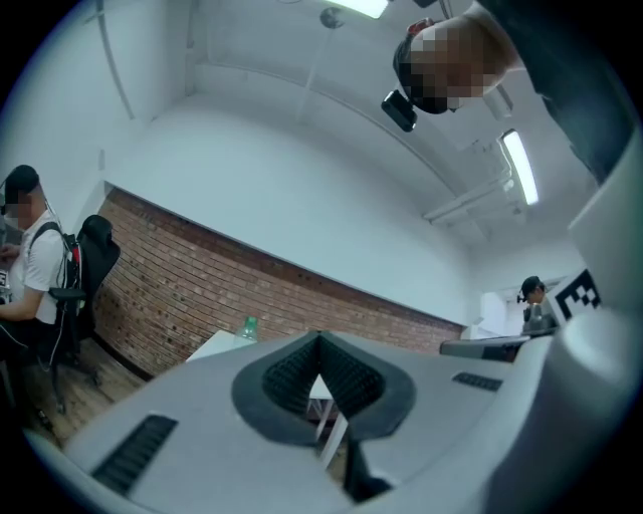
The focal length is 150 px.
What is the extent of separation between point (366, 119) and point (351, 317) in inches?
84.53

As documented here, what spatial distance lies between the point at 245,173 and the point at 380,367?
1.514 metres

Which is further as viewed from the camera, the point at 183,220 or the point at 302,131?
the point at 302,131

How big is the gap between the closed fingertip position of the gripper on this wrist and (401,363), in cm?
6.1

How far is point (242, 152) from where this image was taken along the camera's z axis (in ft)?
3.911

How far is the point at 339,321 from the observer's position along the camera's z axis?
1302 millimetres

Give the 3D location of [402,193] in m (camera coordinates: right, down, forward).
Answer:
(1.168, -0.895, 1.892)

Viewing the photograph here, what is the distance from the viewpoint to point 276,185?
1.241 metres

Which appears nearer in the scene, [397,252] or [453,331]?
[397,252]

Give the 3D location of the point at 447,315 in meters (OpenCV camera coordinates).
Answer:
(1.828, 0.844, 1.705)

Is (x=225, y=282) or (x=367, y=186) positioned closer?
(x=225, y=282)

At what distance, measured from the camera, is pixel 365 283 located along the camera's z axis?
1325 millimetres

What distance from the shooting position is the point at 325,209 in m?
1.357

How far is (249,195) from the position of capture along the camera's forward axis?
1.134 metres

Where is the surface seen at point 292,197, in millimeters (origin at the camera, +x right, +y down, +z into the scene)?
(-231, -522, 1269)

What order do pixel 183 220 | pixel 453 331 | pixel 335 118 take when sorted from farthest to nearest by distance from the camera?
pixel 453 331, pixel 335 118, pixel 183 220

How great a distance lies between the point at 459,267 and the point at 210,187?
3.620 m

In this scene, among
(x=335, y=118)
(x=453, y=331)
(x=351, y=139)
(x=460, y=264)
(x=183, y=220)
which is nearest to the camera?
(x=183, y=220)

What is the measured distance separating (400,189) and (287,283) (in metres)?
1.948

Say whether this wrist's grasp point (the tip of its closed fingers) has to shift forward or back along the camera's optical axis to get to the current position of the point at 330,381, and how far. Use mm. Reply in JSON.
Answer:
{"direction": "back", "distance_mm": 22}

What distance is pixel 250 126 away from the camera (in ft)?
4.221

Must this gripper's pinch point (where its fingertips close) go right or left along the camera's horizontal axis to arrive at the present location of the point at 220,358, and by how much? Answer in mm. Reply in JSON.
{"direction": "left", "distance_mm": 58}

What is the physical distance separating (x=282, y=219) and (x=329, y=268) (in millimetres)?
549

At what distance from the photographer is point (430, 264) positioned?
1.767 meters

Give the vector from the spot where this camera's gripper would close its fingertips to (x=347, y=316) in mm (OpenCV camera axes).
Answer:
(250, 505, 1231)

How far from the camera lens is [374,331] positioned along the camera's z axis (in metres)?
1.400

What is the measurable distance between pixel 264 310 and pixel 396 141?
2258 mm
